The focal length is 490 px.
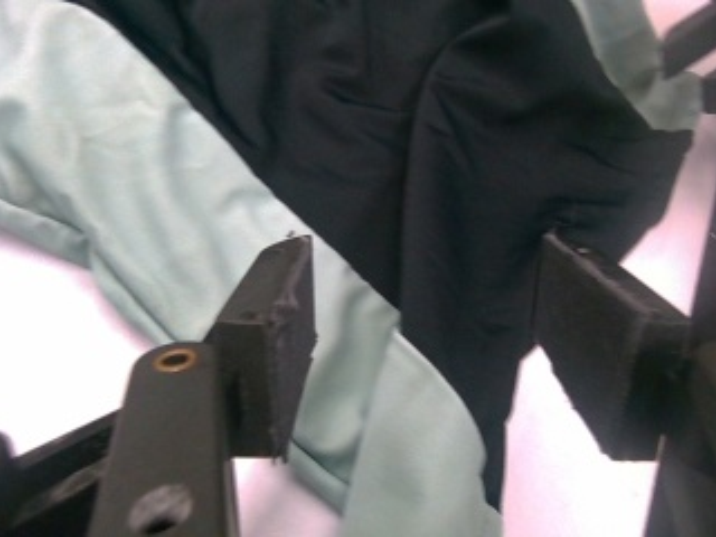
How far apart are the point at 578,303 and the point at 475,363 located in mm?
87

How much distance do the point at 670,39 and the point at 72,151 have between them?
0.269 m

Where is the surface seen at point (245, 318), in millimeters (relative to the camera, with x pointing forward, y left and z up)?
(72, 17, -7)

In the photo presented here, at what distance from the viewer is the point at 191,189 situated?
159mm

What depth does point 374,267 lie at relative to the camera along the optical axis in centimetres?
17.3

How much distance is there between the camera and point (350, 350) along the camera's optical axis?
0.153 meters

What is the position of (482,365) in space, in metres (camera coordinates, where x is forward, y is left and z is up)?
(0.168, -0.044, -0.034)

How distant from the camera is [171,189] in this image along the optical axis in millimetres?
155

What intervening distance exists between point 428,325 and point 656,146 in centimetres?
18.0

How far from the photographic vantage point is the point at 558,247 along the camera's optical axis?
0.304 feet

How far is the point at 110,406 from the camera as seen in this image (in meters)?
0.136

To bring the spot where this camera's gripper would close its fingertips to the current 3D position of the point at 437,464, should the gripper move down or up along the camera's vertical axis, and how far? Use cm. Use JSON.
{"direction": "down", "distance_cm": 4.7}

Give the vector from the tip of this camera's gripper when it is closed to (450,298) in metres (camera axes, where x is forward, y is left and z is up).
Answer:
(0.063, -0.019, -0.005)

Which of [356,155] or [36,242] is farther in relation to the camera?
[356,155]

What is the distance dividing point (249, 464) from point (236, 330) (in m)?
0.083

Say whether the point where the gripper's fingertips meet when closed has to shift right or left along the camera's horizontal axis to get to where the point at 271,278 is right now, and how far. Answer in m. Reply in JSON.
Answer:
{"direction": "left", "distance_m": 0.029}

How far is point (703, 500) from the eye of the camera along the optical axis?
0.060m

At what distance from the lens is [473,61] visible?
0.746 feet

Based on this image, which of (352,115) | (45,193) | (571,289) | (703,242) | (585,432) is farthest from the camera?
(703,242)

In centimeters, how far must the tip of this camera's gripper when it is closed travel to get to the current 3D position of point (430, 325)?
5.6

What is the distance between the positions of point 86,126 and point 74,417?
0.277 ft

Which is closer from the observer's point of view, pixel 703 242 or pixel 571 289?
pixel 571 289

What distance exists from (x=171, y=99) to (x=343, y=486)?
5.19 inches

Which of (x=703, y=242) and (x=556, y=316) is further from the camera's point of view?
(x=703, y=242)

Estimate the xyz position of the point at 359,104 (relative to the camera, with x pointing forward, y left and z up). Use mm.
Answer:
(206, -1, 70)

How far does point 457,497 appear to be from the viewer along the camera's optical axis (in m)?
0.128

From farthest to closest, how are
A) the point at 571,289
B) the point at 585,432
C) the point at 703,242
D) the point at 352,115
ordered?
1. the point at 703,242
2. the point at 352,115
3. the point at 585,432
4. the point at 571,289
